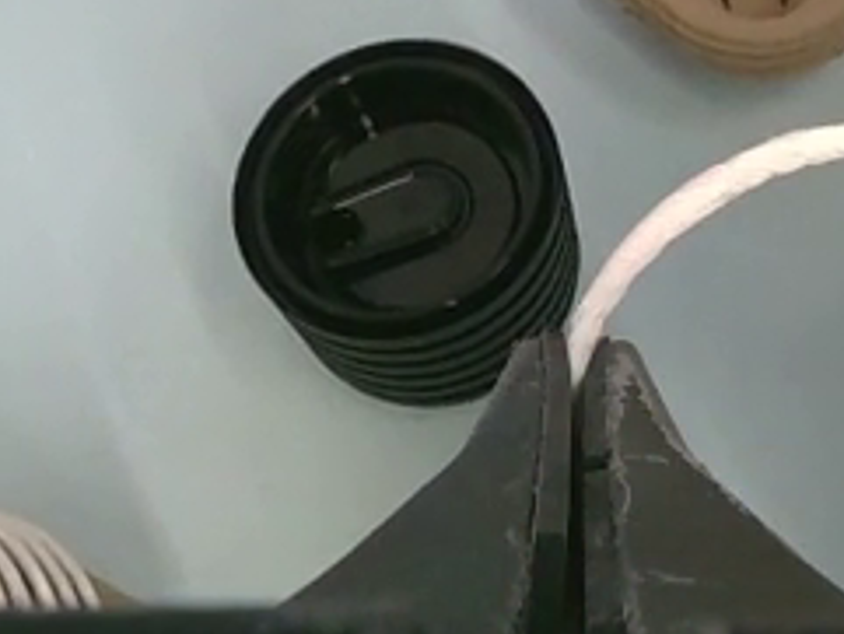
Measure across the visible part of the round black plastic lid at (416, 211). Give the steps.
Actual size ≈ 8.8 cm
Endpoints: (297, 326), (535, 99)
Apparent size = sqrt((535 - 297)^2 + (326 - 99)^2) = 329 px
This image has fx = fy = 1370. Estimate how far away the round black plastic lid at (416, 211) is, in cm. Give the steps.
Distance from the camera = focal length * actual size / apparent size = 1370 * 8.8 / 329 = 36.6 cm
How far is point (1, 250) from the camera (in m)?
0.456
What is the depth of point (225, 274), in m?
0.447
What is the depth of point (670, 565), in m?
0.084
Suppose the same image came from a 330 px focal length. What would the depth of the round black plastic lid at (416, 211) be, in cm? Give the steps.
Distance from the camera = focal length * actual size / apparent size = 330 * 8.8 / 329 = 8.8 cm
